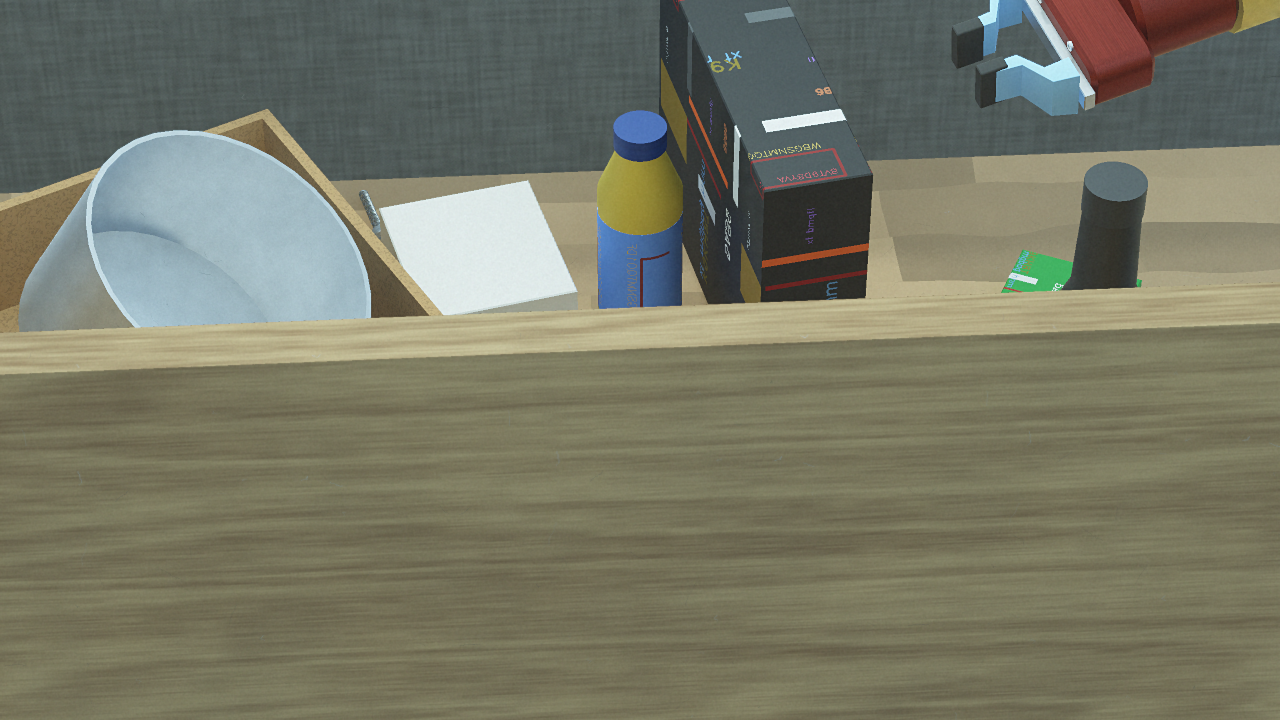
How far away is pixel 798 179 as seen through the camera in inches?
69.04

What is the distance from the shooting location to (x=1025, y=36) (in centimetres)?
226.7

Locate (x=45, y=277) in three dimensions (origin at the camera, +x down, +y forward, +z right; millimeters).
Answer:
(-44, 1760, -320)

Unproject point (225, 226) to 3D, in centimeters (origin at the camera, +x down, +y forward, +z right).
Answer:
(-7.6, 186.0, -23.6)

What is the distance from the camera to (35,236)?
1.906 metres

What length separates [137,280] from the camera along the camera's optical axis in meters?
1.842

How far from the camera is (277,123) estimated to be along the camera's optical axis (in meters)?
1.942

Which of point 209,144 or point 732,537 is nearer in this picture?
point 732,537

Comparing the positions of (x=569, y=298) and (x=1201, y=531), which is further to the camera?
(x=569, y=298)

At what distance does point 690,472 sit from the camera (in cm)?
108.1

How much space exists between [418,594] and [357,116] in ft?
3.933

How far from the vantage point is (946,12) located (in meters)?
2.249

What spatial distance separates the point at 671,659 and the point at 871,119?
120.8 centimetres

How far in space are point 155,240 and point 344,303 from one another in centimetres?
12.6

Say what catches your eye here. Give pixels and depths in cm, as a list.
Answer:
- bottle (639, 218): 184.0 cm
- box (761, 156): 176.8 cm

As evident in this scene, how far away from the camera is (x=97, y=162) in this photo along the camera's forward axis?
90.18 inches

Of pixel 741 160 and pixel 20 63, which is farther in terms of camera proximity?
pixel 20 63

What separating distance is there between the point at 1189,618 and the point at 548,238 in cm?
81.6
